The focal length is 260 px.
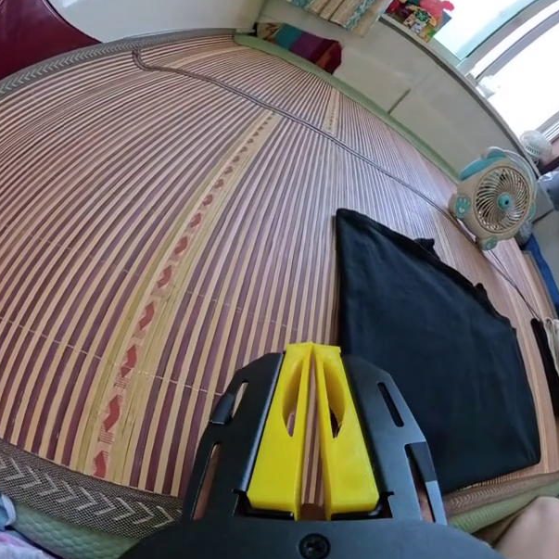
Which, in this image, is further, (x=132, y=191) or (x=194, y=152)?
(x=194, y=152)

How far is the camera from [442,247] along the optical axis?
2.106 ft

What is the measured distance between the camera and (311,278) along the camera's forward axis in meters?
0.357

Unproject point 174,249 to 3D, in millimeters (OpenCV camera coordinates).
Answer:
(-120, -38, 294)

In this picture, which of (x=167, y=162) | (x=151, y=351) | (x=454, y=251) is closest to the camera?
(x=151, y=351)

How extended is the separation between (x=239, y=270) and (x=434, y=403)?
0.342 meters

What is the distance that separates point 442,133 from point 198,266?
7.319ft

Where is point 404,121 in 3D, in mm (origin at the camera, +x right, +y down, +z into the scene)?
(886, -1256, 1704)

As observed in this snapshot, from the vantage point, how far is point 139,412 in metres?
0.183

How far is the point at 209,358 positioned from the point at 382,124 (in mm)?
1558

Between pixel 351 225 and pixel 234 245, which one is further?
pixel 351 225

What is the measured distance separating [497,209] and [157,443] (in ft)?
4.105

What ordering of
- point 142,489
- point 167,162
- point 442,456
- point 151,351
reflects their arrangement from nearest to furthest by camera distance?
point 142,489, point 151,351, point 442,456, point 167,162

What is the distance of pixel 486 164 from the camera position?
77.0 cm

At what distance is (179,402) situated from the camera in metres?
0.203

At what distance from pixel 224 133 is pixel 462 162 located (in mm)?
2133

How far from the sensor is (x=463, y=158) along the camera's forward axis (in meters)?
1.735

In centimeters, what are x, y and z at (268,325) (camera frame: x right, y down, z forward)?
(-1.3, 5.0, 28.6)

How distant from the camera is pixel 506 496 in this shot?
0.991 feet

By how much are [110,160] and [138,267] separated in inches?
8.35

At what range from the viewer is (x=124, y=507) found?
131 mm

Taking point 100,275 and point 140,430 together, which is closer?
point 140,430

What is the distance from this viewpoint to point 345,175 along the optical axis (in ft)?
1.995
